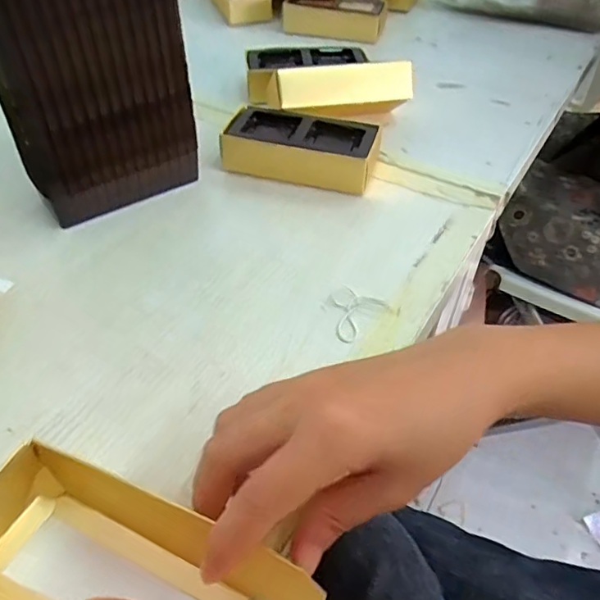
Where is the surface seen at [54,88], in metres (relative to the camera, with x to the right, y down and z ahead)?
(-0.144, -0.124, 0.326)

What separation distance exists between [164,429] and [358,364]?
10.1 cm

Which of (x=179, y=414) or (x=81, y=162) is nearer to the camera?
(x=179, y=414)

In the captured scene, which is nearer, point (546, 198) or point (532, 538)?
point (546, 198)

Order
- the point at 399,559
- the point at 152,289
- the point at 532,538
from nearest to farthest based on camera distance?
the point at 399,559 < the point at 152,289 < the point at 532,538

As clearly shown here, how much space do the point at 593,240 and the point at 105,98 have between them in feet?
2.083

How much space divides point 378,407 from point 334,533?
0.053 m

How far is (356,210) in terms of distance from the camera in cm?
40.3

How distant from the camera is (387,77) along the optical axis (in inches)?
17.98

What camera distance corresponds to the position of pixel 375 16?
617 millimetres

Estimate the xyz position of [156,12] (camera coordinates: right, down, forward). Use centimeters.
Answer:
(-8.7, -17.5, 33.8)

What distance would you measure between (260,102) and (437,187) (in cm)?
19.1

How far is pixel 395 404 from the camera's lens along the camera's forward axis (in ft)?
0.692

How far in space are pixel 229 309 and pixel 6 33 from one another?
19.2cm

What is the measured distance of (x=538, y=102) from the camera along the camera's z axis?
1.744ft

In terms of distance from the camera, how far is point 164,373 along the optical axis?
0.982 feet

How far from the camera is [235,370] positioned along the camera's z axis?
0.299 meters

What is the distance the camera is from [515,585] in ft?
1.331

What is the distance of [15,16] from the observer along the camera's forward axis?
0.296 meters

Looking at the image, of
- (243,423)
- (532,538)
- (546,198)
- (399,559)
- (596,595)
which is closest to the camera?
(243,423)

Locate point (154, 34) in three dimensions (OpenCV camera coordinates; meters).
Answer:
(-0.090, -0.165, 0.344)

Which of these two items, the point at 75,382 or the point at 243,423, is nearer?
the point at 243,423

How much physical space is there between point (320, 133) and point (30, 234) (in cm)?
22.5
